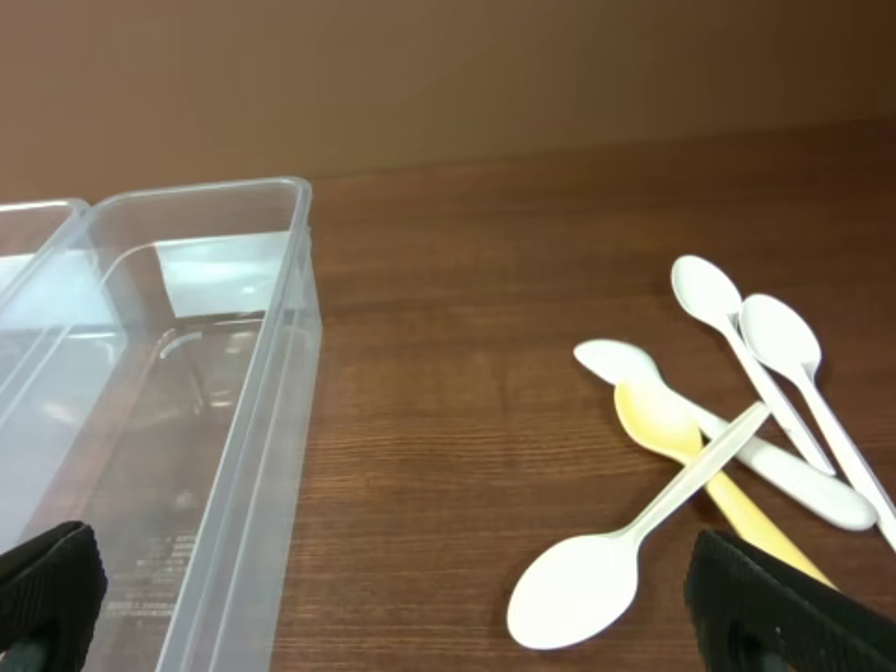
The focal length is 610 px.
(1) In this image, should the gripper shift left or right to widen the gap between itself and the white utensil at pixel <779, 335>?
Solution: left
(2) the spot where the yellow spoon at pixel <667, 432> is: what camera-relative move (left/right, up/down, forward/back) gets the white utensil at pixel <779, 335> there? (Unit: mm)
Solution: left: 82 mm, down: 47 mm and back: 43 mm
